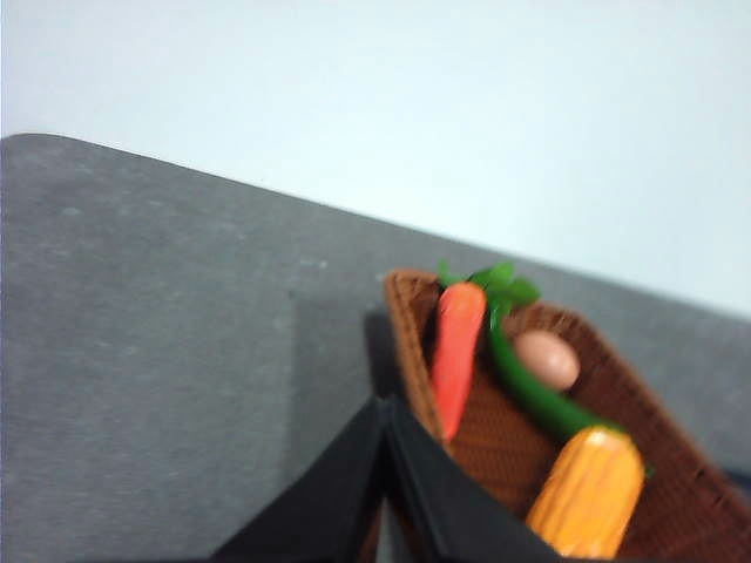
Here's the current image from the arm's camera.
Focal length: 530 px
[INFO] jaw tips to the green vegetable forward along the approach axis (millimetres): 245
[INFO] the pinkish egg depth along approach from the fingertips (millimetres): 285
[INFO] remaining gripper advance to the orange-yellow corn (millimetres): 124
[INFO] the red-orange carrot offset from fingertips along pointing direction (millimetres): 241
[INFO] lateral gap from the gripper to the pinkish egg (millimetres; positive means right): +133
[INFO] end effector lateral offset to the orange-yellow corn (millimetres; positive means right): +107
